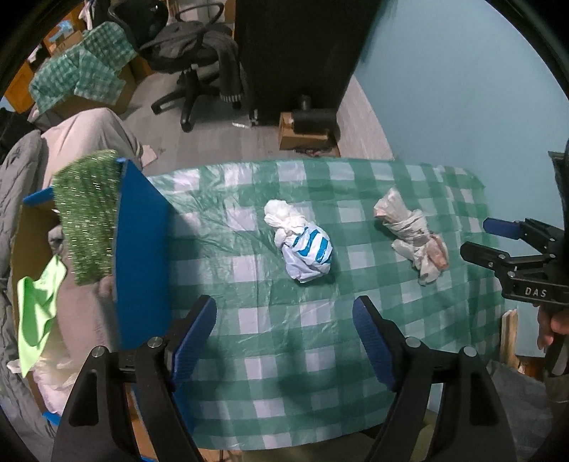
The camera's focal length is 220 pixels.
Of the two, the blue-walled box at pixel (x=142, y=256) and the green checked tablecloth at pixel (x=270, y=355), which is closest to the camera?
The blue-walled box.
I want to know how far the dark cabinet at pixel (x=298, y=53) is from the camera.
Roughly 64 cm.
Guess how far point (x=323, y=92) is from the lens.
Roughly 89 cm.
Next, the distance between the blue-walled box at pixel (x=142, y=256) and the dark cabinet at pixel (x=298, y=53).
Roughly 92 cm.
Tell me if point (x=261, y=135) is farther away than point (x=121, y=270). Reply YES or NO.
YES.
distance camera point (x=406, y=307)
Roughly 25 cm.
